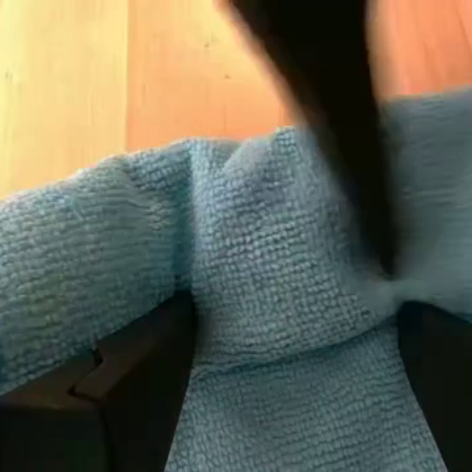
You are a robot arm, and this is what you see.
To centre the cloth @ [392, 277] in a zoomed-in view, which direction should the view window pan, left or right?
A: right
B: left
A: right

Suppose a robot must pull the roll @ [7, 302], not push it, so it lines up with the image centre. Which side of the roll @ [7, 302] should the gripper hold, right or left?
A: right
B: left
A: right

